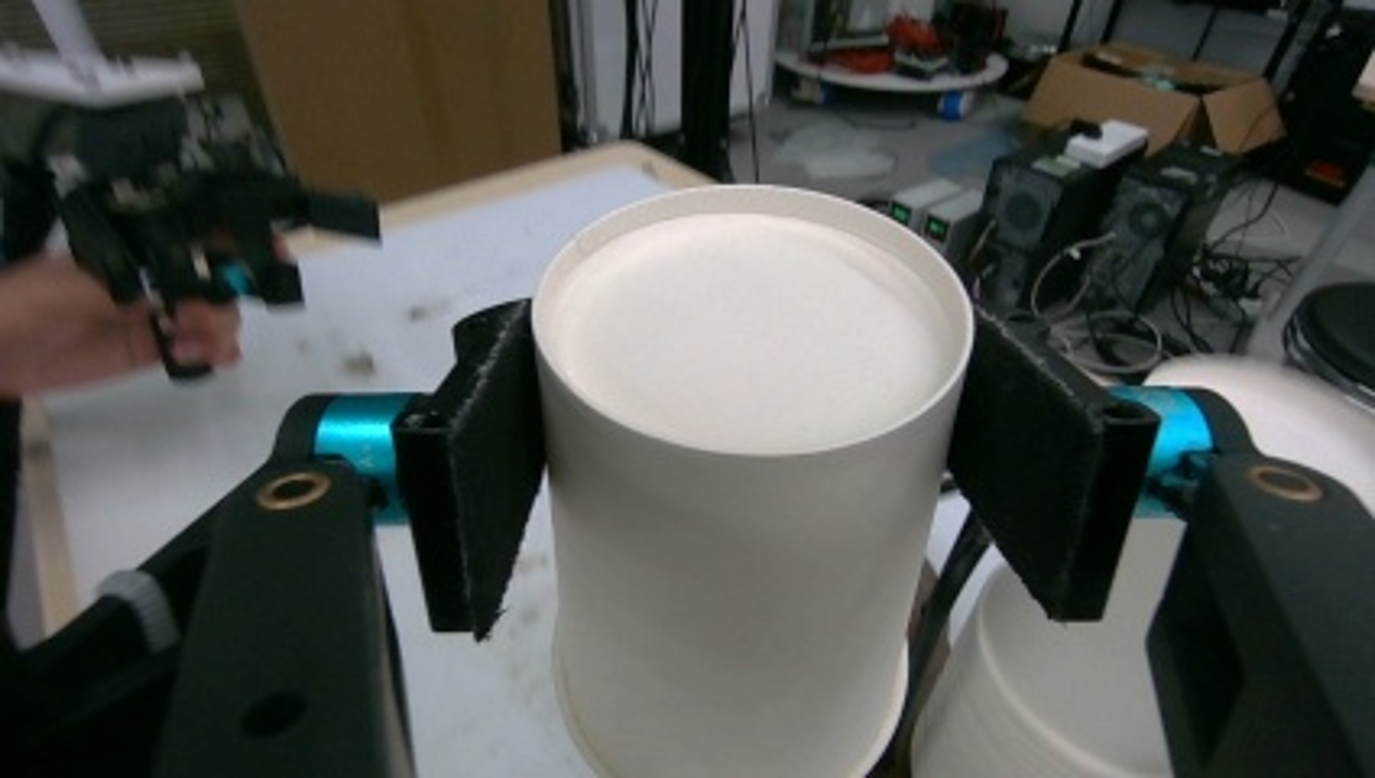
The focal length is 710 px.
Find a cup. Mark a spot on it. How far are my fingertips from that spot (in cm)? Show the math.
Where the fingertips would meet: pixel (742, 442), depth ~ 11.2 cm
Cup: pixel (753, 452), depth ~ 7.6 cm
Forward = object depth - fingertip depth = 7.6 - 11.2 = -3.6 cm
Right of the fingertips ~ -0.2 cm
Down from the fingertips ~ -0.2 cm
Straight-line distance = sqrt(forward**2 + right**2 + down**2) = sqrt((-3.6)**2 + (-0.2)**2 + (-0.2)**2) = 3.6 cm
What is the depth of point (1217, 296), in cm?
173.9
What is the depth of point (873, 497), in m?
0.084
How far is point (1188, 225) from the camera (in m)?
1.535
